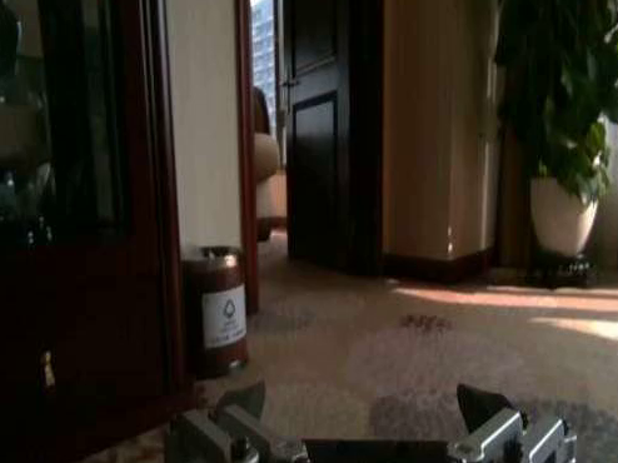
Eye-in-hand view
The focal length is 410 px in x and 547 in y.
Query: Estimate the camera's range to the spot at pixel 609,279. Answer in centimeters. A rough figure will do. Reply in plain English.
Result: The distance between the lens and the spot at pixel 609,279 is 209 cm.
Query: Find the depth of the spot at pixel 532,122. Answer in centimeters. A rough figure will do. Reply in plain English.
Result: The spot at pixel 532,122 lies at roughly 196 cm from the camera.
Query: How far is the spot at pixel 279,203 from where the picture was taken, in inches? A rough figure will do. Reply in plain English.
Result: Looking through the camera, the spot at pixel 279,203 is about 150 in away.
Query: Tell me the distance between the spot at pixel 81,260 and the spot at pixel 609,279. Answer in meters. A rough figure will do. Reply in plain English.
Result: The direct distance between the spot at pixel 81,260 and the spot at pixel 609,279 works out to 2.45 m.
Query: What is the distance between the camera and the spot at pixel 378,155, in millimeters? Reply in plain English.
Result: Along the camera's viewing axis, the spot at pixel 378,155 is 2314 mm out.
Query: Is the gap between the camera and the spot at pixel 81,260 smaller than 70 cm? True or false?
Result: False.
